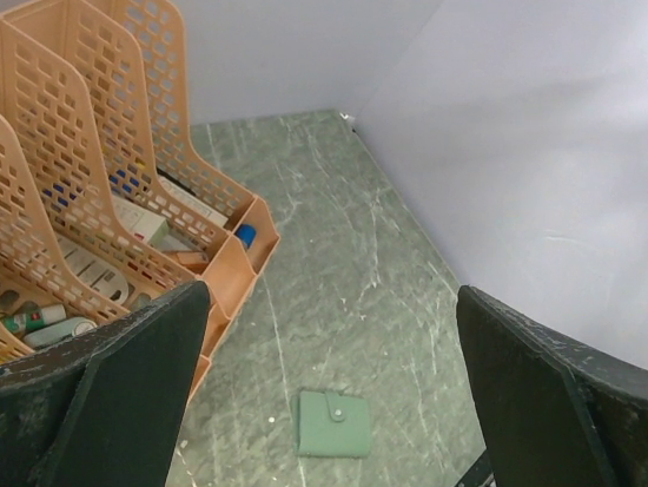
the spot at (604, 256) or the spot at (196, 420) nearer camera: the spot at (196, 420)
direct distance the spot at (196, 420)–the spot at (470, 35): 29.7 inches
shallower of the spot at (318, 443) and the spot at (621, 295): the spot at (318, 443)
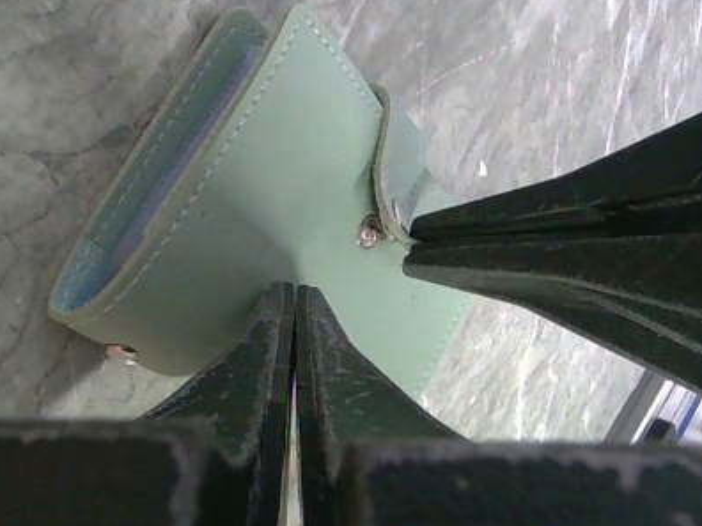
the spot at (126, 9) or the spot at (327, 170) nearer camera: the spot at (126, 9)
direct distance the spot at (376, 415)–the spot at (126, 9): 3.6 inches
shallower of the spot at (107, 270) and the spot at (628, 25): the spot at (107, 270)
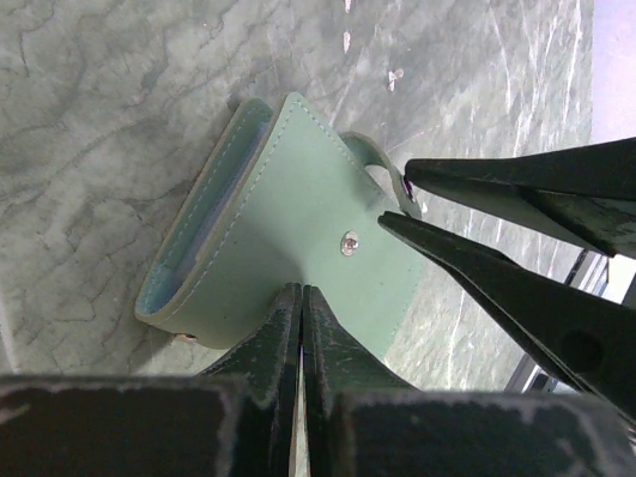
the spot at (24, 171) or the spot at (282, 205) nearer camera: the spot at (24, 171)
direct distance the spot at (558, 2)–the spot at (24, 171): 13.2 inches
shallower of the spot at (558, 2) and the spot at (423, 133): the spot at (423, 133)
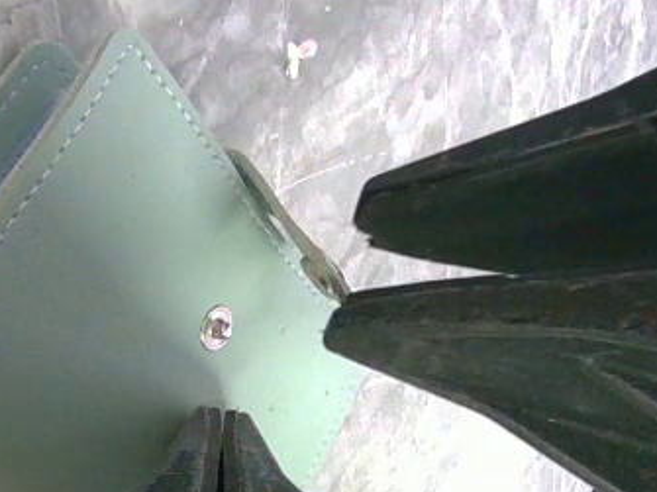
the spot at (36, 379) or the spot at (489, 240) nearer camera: the spot at (36, 379)
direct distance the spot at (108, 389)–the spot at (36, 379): 0.6 inches
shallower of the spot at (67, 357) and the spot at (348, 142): the spot at (67, 357)
